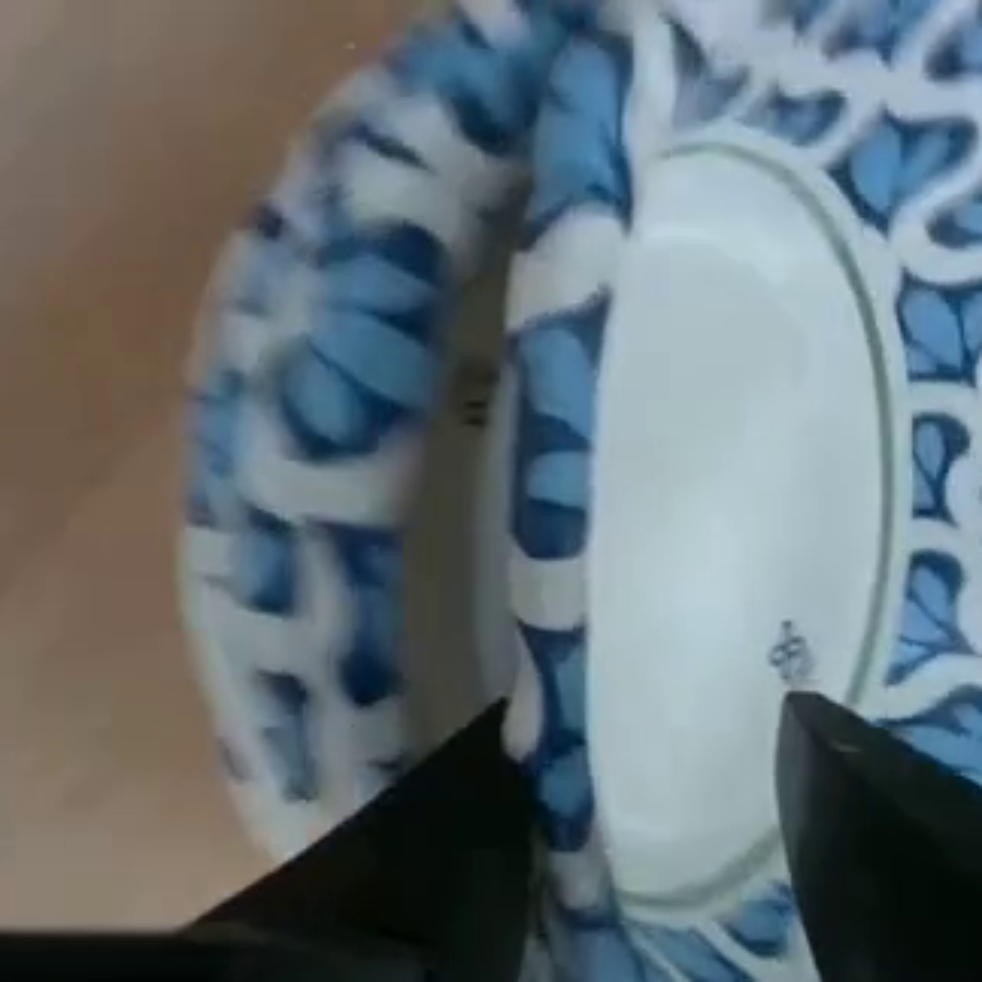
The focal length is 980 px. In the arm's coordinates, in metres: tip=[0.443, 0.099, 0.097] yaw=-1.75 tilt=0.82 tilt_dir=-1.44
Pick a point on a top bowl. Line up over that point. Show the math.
Top bowl: pixel (747, 453)
Spot straight below the gripper: (229, 614)
Gap right in the image ≈ 0.074 m
Gap up in the image ≈ 0.029 m
Image right, in the arm's axes = (cos(yaw), sin(yaw)) = (cos(-1.75), sin(-1.75)) = (-0.178, -0.984)
Image up, in the arm's axes = (-sin(yaw), cos(yaw)) = (0.984, -0.178)
Move = gap right × image right + gap up × image up = 0.074 × (-0.178, -0.984) + 0.029 × (0.984, -0.178) = (0.015, -0.078) m
New position = tip + move = (0.443, 0.099) + (0.015, -0.078) = (0.458, 0.021) m
Distance to move = √(0.015² + (-0.078)²) = 0.079 m
Lined up already (within 0.02 m)? 0.079 ≥ 0.02, so no
